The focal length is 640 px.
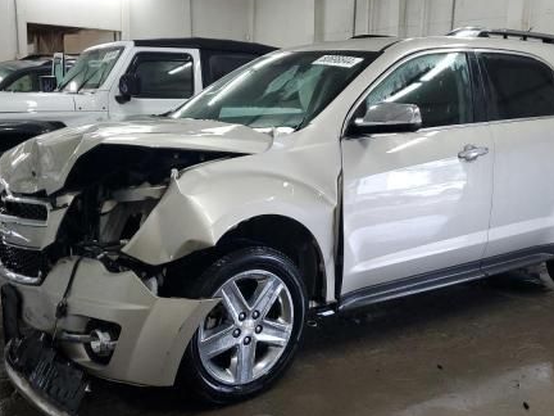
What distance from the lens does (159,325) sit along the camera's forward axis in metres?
2.54

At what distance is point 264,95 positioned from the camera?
3681mm

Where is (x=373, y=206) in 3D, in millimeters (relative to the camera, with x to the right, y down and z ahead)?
(488, -9, 3212)

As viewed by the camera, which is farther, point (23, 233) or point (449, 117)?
point (449, 117)

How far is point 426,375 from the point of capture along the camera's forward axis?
329 centimetres

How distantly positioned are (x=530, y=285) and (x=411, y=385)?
7.06 ft

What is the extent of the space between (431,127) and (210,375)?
178 cm

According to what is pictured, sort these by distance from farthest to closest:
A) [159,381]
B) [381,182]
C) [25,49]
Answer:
1. [25,49]
2. [381,182]
3. [159,381]

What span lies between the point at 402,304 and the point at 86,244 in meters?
2.41

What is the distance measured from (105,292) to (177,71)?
4.50 meters

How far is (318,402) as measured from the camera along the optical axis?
9.78ft

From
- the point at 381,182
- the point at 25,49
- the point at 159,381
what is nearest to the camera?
the point at 159,381

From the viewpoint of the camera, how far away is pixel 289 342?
301 centimetres

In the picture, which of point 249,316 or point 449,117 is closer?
point 249,316

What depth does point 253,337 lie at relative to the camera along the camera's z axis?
2878 mm

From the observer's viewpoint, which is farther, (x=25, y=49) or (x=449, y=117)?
(x=25, y=49)

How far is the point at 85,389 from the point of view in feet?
8.54

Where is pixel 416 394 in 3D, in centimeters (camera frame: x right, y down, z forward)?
(68, 91, 307)

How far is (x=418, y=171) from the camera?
3.35 m

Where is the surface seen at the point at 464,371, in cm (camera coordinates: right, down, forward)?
(100, 87, 334)

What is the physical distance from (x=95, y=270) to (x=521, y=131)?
2.64 meters

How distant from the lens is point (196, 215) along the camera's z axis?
258 centimetres

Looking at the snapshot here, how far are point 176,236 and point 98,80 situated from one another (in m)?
4.57
